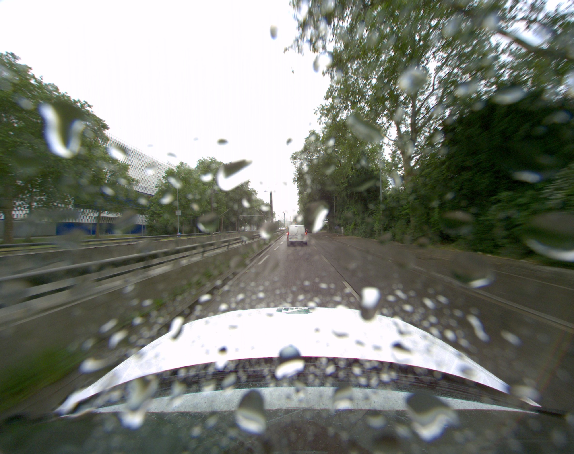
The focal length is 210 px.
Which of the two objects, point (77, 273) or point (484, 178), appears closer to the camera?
point (484, 178)

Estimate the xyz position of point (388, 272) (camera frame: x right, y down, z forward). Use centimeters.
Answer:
(332, 157, 733)

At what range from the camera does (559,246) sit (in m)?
7.14

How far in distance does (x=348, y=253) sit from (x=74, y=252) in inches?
543

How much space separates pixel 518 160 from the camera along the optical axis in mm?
8141

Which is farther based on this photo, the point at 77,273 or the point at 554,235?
the point at 77,273

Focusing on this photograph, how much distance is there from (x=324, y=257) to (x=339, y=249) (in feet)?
16.1

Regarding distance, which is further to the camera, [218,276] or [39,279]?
[39,279]

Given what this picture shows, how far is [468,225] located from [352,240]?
11647mm

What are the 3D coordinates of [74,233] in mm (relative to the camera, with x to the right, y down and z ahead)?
(-49203, 1777, 48825)

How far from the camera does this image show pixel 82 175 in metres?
28.3

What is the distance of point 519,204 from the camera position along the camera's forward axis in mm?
8153

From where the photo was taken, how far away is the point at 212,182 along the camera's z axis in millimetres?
57051

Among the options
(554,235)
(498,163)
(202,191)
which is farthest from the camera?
(202,191)

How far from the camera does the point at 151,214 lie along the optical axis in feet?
197

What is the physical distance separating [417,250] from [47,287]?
1752cm

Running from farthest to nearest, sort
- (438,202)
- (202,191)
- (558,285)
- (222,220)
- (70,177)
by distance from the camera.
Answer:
(222,220), (202,191), (70,177), (438,202), (558,285)

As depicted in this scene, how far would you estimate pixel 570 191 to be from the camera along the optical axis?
6053mm

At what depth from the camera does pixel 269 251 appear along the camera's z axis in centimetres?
1419

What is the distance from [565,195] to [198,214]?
4941 centimetres

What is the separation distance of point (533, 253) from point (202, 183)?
57.6 meters

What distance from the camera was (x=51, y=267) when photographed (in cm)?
908

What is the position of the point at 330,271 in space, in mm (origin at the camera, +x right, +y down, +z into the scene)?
(1358, 1564, 7461)
